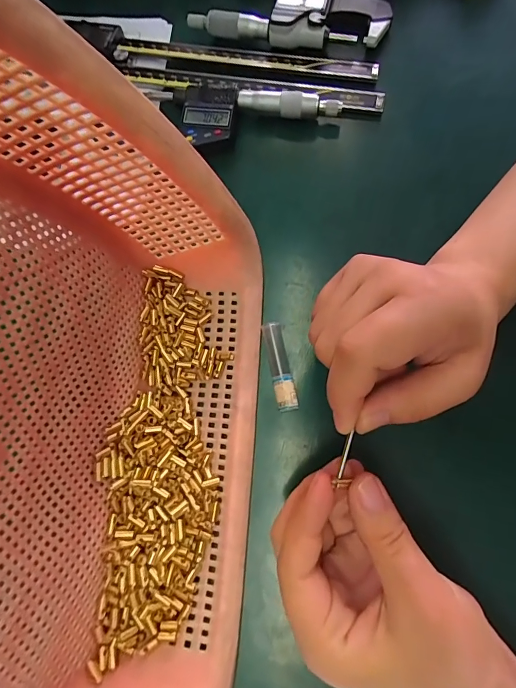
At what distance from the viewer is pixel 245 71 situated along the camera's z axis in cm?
29.4

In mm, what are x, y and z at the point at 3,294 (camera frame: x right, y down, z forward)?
(-109, -22, 176)

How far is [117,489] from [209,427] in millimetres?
59

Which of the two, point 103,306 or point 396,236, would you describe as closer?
point 103,306

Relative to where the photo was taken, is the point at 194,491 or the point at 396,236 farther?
the point at 396,236

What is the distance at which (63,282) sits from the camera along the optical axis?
20.2 cm

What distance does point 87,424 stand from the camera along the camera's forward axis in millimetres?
231

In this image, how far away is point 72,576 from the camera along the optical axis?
21.5 centimetres

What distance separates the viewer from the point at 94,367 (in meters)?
0.228

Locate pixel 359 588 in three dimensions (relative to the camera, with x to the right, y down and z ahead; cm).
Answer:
(4.7, 11.1, 18.9)

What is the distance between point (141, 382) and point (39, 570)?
0.104 metres

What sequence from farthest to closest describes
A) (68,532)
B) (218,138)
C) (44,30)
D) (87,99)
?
1. (218,138)
2. (68,532)
3. (87,99)
4. (44,30)

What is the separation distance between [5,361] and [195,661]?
183mm

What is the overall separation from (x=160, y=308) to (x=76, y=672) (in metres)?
0.194

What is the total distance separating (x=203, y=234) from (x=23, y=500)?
16.3cm

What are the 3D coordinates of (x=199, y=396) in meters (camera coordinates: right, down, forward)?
(-0.036, 0.032, 0.259)

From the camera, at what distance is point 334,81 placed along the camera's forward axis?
0.947 ft

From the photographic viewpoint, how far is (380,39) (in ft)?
0.918

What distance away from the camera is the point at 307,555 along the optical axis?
0.540 ft

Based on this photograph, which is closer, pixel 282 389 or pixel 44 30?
pixel 44 30

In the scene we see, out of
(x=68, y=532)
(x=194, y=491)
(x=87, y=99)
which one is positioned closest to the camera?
(x=87, y=99)

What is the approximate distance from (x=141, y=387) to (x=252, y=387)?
0.232 feet

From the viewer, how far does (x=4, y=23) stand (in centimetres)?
11.1
